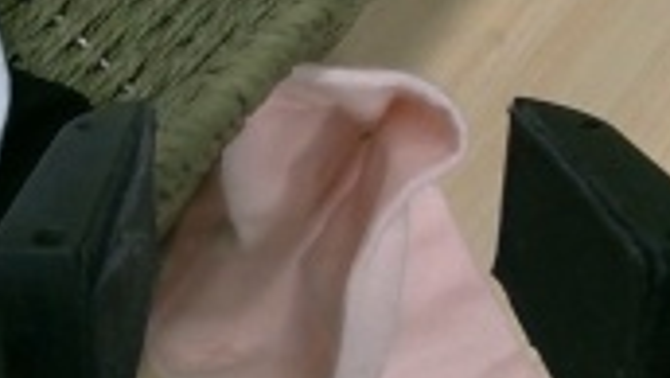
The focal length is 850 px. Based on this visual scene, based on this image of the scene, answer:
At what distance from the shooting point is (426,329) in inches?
9.98

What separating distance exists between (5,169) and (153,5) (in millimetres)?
64

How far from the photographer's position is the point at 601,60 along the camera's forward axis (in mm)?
283

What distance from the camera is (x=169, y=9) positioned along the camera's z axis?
0.238m

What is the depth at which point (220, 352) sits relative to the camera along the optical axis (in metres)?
0.232

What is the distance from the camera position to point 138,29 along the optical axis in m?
0.235

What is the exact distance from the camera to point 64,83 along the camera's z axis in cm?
22.7

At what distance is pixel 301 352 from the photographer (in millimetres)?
231

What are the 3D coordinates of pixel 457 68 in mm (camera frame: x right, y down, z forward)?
(38, -38, 269)

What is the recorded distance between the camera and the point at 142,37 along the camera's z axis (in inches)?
9.24

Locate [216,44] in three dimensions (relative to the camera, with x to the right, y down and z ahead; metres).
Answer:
(-0.035, -0.042, 0.240)

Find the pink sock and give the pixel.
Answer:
[360,329]
